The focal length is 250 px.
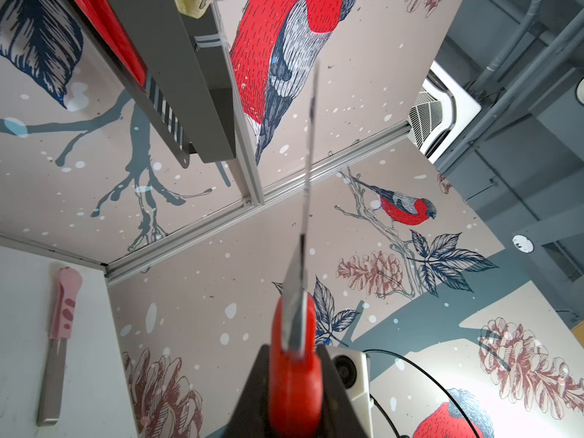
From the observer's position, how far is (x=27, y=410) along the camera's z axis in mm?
330

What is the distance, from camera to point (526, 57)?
5.152 ft

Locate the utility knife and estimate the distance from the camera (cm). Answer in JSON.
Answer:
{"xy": [295, 379], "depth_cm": 5.9}

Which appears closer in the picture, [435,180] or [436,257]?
[436,257]

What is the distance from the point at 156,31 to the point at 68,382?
0.512 meters

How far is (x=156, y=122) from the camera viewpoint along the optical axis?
22.0 centimetres

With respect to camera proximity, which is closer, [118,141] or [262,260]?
[118,141]

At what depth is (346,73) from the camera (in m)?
0.513

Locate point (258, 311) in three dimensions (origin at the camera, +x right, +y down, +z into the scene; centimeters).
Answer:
(-8.3, 21.8, 62.4)

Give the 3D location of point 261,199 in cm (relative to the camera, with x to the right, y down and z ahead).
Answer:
(-8.2, -5.0, 66.7)

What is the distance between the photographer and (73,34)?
26.6 cm

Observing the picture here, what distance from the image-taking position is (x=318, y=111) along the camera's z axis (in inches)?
22.18

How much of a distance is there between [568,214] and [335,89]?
206.9cm

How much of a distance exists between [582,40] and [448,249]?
1.502m

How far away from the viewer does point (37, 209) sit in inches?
16.44

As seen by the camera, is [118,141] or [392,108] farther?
[392,108]

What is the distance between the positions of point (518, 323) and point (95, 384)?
90.9cm

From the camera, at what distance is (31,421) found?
32.9 cm
